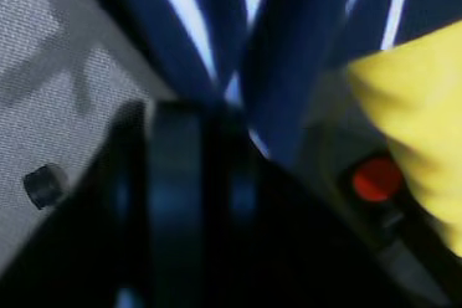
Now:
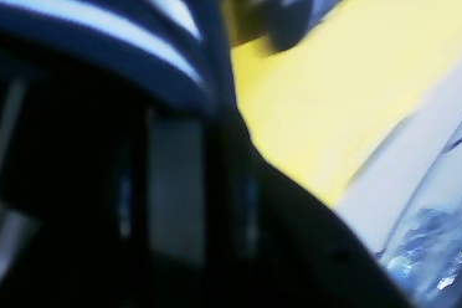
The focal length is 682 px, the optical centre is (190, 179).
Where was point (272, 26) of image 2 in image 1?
out of view
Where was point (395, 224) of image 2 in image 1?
out of view
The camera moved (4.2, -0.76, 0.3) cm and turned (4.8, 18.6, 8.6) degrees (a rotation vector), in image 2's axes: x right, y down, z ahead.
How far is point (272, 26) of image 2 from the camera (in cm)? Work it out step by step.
Same point in image 1: out of view, so can't triangulate
Depth ≈ 21.0 cm
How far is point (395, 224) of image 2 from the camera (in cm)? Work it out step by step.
Same point in image 1: out of view, so can't triangulate
Depth ≈ 52.6 cm
